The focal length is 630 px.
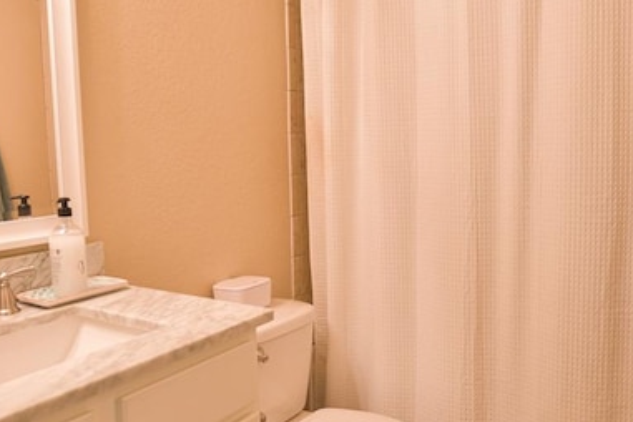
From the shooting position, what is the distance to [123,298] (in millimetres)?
1453

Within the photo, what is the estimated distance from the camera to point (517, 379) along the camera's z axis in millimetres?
1878

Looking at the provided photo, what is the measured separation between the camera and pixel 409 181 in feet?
6.60

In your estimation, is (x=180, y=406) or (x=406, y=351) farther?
(x=406, y=351)

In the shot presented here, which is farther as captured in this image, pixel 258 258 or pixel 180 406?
pixel 258 258

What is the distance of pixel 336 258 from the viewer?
215cm

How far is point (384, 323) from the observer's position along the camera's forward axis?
207cm

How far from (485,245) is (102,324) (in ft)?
3.66

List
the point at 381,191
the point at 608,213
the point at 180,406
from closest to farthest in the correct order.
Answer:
the point at 180,406 → the point at 608,213 → the point at 381,191

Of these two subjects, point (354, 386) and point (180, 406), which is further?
point (354, 386)

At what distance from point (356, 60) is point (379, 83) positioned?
0.44ft

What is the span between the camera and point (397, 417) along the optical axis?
2.08m

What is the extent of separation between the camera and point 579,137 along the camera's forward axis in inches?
67.1

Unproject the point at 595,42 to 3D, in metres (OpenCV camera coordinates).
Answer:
(0.75, -0.45, 1.66)

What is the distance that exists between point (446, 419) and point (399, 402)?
17cm

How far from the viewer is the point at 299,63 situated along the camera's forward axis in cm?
230

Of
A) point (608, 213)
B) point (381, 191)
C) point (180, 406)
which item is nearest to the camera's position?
point (180, 406)

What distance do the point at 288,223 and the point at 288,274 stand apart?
19 centimetres

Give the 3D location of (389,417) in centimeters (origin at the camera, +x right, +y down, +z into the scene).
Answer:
(23, 64, 197)

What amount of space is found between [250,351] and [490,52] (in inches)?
44.2

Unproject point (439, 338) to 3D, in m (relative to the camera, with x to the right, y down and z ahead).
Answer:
(0.39, 0.40, 1.96)

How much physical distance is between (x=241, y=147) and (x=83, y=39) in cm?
63

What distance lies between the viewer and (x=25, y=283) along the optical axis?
1.48 m
